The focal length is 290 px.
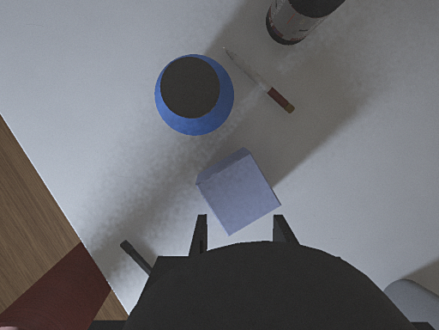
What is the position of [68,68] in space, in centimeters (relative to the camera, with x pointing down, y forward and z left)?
(-8.9, 26.6, 13.8)

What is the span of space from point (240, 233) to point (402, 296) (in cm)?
16.8

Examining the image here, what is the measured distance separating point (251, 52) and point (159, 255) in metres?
0.216

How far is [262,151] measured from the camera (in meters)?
0.282

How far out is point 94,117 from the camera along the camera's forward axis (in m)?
0.273

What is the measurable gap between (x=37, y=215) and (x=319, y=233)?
927mm

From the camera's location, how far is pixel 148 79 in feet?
0.884

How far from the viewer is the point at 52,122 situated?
10.71 inches

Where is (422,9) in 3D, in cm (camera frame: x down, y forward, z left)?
(-14.4, 26.8, -18.8)

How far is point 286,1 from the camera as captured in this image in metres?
0.203

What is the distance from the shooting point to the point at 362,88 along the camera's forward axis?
27.7cm

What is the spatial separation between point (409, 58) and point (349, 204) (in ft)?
0.491

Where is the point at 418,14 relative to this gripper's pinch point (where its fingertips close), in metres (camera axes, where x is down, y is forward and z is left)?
(-0.178, 0.102, -0.173)

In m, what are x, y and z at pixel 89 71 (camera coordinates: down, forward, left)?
(-0.086, 0.267, 0.120)

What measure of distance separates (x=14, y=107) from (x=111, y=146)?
0.310ft

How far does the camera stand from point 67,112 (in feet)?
0.890

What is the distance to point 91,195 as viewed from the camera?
28.3cm

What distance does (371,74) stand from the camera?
27.5cm

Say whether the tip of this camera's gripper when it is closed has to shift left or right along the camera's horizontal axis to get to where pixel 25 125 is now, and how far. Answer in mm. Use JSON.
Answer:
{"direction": "left", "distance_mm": 193}

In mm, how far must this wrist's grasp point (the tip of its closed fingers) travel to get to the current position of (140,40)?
199

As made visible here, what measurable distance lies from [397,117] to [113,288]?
1.084ft
